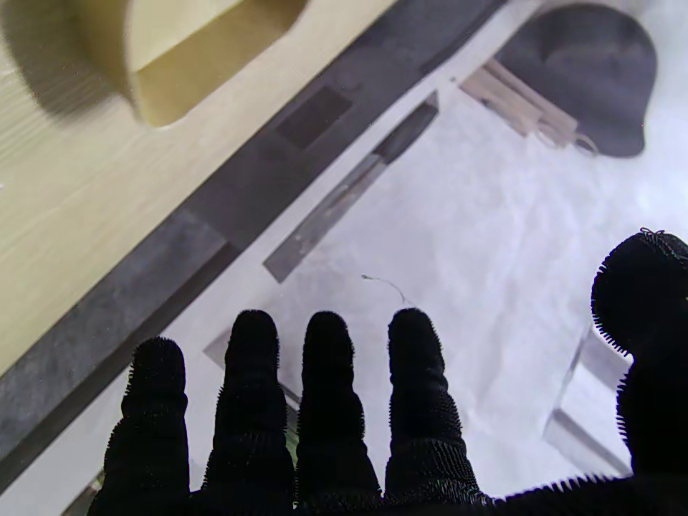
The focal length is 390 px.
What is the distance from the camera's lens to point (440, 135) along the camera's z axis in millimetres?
601

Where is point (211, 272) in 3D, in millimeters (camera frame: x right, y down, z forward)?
(-153, 17, 451)

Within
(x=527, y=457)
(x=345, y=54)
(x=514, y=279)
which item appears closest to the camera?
(x=527, y=457)

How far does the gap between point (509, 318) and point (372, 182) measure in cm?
25.8

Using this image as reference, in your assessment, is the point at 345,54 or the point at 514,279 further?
the point at 345,54

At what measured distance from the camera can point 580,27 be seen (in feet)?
2.52

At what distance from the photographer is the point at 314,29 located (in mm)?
447

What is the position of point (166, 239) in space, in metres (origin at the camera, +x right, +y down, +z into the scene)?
(-0.206, -0.022, 0.455)

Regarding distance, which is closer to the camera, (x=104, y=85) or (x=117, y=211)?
(x=104, y=85)

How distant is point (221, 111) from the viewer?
393 mm

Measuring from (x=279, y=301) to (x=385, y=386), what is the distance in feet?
0.52

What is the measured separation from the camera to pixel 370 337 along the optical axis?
467 millimetres

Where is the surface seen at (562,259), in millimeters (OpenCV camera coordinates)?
(319, 2, 570)

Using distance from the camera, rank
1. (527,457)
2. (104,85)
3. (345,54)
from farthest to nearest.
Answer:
(345,54), (527,457), (104,85)

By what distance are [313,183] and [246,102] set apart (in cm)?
12.9

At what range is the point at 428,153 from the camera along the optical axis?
581 millimetres

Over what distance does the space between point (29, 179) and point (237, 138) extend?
0.27 metres

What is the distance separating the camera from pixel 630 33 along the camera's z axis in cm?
75.9

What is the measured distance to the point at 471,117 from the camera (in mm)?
633

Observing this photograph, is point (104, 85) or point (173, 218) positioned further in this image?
point (173, 218)

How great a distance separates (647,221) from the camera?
2.114ft

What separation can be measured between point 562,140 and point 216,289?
61.3 centimetres

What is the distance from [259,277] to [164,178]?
14.8cm
